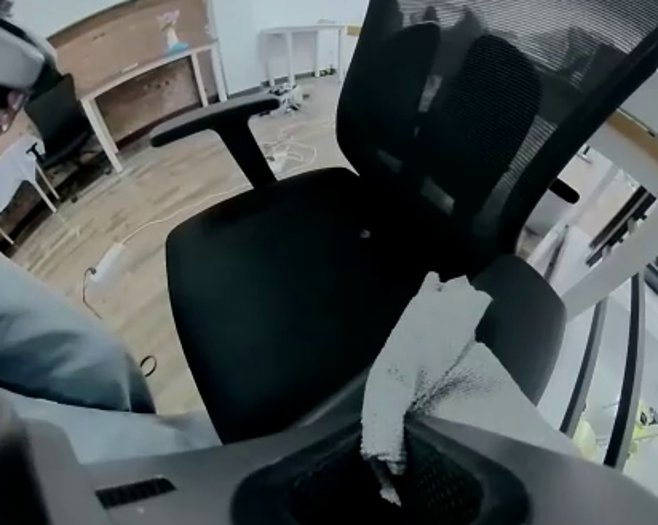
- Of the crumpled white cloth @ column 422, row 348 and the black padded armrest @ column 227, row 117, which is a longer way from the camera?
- The black padded armrest
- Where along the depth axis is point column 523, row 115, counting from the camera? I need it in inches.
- 7.9 in
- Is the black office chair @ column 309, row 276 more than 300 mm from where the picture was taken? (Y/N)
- Y
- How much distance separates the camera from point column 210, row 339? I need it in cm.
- 33.9 cm
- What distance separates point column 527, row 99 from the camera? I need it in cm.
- 19.1 cm
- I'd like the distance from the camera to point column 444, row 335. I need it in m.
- 0.107 m
